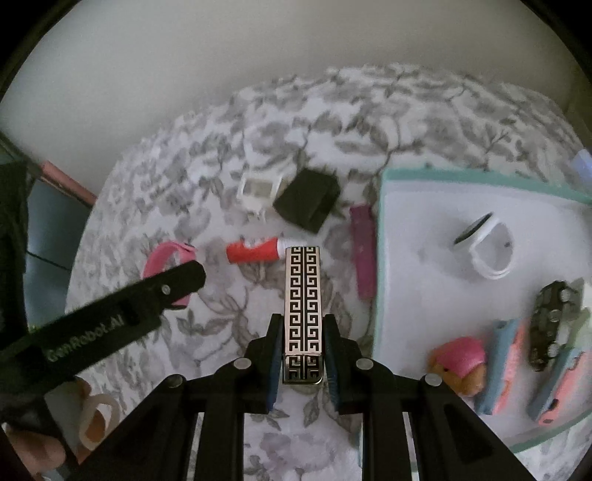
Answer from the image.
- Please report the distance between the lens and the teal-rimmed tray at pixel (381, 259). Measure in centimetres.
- 15.1 cm or so.
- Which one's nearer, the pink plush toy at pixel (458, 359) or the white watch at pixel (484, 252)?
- Pretty sure it's the pink plush toy.
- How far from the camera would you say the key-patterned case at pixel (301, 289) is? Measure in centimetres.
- I'd estimate 11.7 cm.
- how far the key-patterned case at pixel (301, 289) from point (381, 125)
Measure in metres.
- Approximately 0.213 m.
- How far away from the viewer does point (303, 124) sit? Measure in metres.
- The depth is 0.261 m.
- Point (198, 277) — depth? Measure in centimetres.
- Depth: 12.6 cm.
